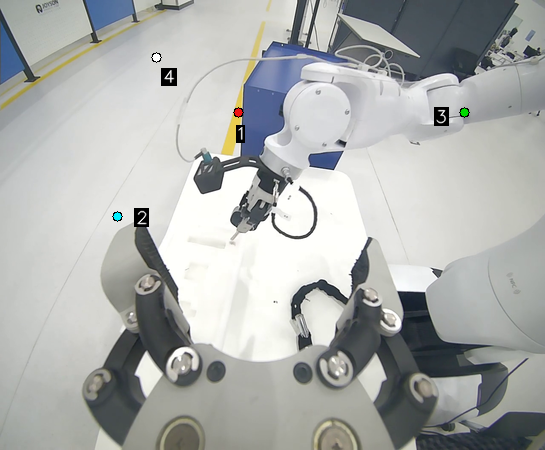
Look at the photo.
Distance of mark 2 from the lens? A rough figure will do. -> From the lens, mark 2 is about 1.3 metres away.
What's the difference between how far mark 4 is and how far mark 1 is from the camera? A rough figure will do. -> Taking mark 1 as the reference, mark 4 is farther away by 0.6 metres.
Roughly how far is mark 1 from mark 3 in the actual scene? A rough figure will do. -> In the real scene, mark 1 and mark 3 are separated by 2.2 metres, point to point.
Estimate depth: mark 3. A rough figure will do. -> The picture puts mark 3 at a depth of 0.3 metres.
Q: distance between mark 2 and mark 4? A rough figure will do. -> The distance separating mark 2 and mark 4 is roughly 2.8 metres.
